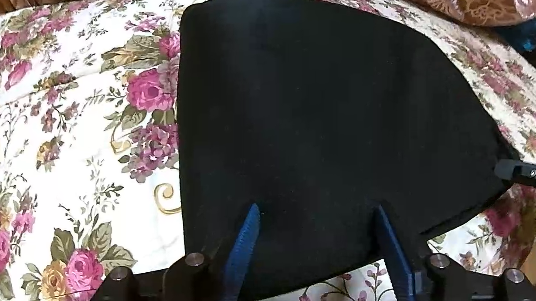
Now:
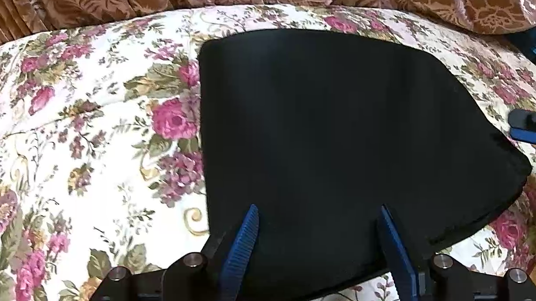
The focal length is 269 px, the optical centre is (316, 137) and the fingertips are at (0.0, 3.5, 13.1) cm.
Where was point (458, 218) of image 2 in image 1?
[451, 211]
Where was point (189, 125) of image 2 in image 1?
[165, 96]
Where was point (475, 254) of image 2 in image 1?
[469, 241]
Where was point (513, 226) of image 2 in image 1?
[506, 214]
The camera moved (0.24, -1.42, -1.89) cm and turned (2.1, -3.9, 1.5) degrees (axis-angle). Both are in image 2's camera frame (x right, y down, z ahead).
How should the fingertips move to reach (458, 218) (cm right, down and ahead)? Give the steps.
Same point in image 1: (451, 211)
Lens distortion: too large to triangulate
Depth ≈ 17.2 cm
Right of the camera ≈ 10.5 cm
Down from the camera ≈ 6.0 cm
Offset = (right, down, depth) - fingertips = (10.5, 6.0, 17.2) - (0.0, 3.5, 13.1) = (10.5, 2.5, 4.1) cm
Between the fingers? no
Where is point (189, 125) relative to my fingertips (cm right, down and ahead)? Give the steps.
Same point in image 1: (165, 96)
Lens distortion: too large to triangulate
Depth ≈ 24.8 cm
Right of the camera ≈ -12.8 cm
Down from the camera ≈ -1.2 cm
Offset = (right, down, depth) - fingertips = (-12.8, -1.2, 24.8) - (0.0, 3.5, 13.1) = (-12.8, -4.7, 11.7) cm
Between the fingers? no
